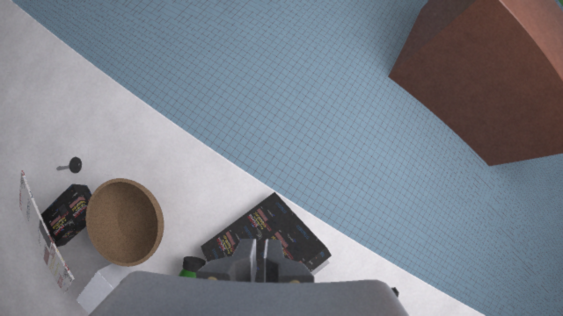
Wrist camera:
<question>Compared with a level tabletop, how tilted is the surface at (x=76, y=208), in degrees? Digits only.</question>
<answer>0</answer>
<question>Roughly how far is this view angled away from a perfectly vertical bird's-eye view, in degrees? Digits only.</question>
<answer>10</answer>
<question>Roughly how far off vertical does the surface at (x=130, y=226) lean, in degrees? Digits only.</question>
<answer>90</answer>
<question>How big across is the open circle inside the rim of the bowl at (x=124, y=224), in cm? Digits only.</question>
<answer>10.5</answer>
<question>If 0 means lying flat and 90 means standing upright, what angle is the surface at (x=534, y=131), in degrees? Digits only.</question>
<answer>90</answer>
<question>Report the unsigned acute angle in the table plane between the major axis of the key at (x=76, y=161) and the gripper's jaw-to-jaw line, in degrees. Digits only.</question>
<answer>25</answer>
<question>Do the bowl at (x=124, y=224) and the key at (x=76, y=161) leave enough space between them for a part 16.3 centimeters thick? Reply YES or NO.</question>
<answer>NO</answer>
